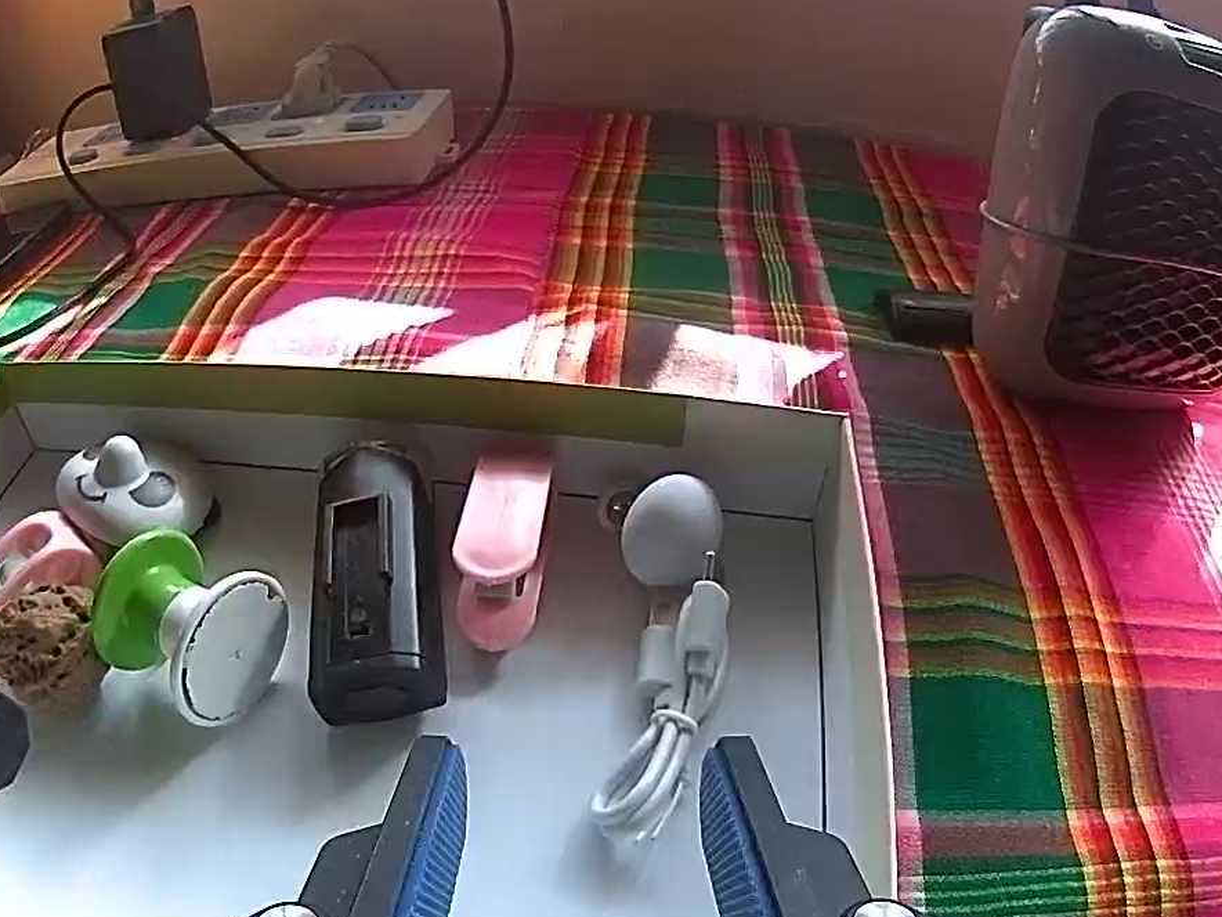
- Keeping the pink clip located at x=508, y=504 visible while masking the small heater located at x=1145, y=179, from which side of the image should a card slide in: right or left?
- right
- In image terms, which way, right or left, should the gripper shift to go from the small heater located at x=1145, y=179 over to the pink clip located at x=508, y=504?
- left
